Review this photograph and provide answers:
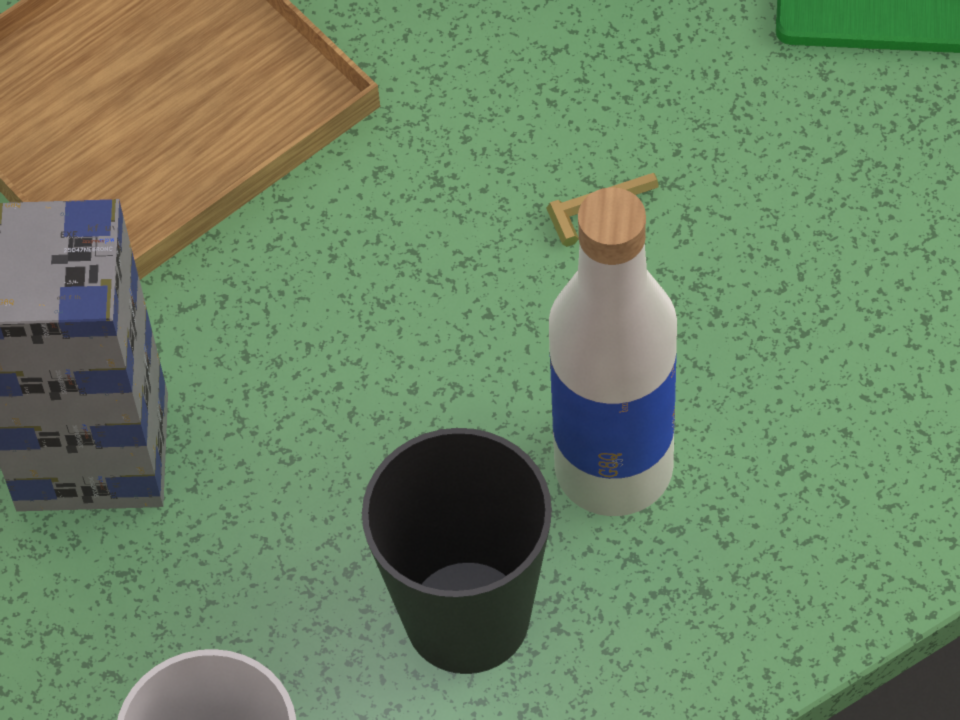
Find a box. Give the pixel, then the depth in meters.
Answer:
(77, 362), 1.488 meters

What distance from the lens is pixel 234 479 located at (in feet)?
5.320

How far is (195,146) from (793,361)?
13.49 inches

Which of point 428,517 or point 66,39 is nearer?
point 428,517

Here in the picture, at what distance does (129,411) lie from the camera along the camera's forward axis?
60.19 inches

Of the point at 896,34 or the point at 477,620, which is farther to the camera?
the point at 896,34

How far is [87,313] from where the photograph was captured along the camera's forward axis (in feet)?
4.781

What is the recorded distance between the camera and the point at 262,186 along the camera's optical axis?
1704mm

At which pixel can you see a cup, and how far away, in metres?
(459,541), 1.573 metres

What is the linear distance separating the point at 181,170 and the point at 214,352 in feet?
0.372

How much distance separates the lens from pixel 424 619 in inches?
59.01

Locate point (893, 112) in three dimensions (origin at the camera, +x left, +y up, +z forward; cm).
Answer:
(-22.1, 13.3, 171.7)

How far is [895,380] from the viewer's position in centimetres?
163.5

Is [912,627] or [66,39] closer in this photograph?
[912,627]

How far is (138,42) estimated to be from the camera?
1757 mm

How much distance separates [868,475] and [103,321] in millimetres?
403

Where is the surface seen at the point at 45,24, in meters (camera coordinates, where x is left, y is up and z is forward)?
(0.239, 0.185, 1.765)

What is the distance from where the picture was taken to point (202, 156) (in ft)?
5.634

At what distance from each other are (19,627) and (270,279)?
231 millimetres
